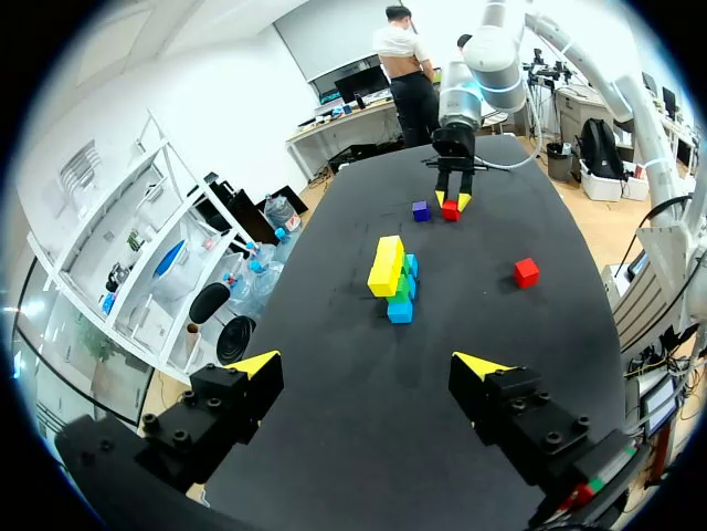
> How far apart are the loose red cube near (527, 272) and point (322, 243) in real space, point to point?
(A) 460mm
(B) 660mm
A
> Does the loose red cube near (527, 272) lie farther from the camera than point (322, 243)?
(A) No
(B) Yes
A
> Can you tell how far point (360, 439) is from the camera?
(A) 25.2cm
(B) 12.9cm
A
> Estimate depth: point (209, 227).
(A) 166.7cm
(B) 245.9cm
A
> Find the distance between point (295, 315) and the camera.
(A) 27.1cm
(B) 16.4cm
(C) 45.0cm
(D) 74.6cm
C
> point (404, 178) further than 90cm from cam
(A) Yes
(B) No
B
